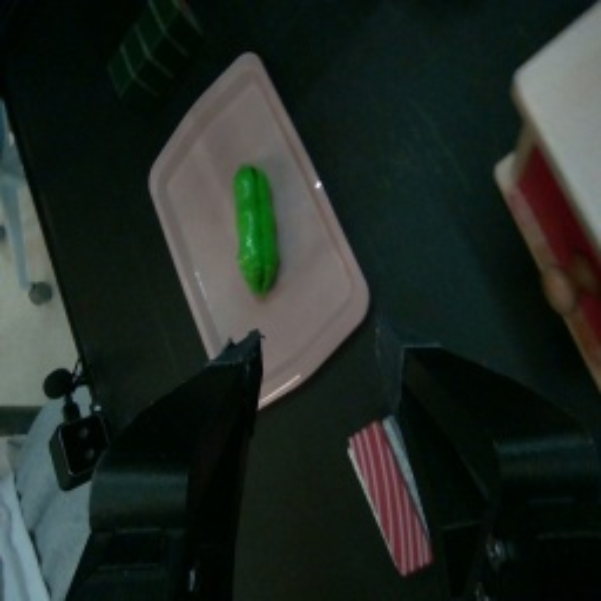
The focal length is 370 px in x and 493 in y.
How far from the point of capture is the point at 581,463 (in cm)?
7.1

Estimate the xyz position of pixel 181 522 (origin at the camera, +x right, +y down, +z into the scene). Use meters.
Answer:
(-0.023, 0.032, 0.070)

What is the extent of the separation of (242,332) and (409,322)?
0.491ft

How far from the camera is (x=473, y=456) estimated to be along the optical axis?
80 millimetres

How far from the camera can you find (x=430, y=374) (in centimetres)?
9.9

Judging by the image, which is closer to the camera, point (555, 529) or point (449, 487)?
point (555, 529)

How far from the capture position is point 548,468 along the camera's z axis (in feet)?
0.23

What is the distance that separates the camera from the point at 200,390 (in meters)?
0.10

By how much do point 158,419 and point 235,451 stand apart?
0.04 meters

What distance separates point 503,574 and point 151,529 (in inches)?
2.69

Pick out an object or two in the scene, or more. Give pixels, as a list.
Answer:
- small red block (388,496)

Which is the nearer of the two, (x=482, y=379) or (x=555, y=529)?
(x=555, y=529)

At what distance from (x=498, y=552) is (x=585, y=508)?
0.02 meters

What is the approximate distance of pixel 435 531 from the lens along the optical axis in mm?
102

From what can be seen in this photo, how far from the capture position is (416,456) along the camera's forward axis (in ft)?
0.37

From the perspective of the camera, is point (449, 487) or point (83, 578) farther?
point (449, 487)

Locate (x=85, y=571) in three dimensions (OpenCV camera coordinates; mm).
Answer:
(-39, 37, 66)

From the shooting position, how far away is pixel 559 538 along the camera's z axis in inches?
2.62
